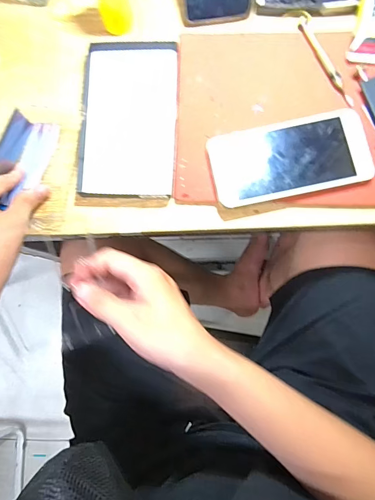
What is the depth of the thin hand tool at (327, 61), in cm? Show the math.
Edge pixels: (301, 14), (349, 107)
True size parallel to the image plane: about 11.2 cm
Size in pixels = sqrt((349 - 301)^2 + (107 - 14)^2) = 105 px
Focal length: about 350 px
Distance from the camera = focal length * true size / size in pixels = 350 * 11.2 / 105 = 37.3 cm
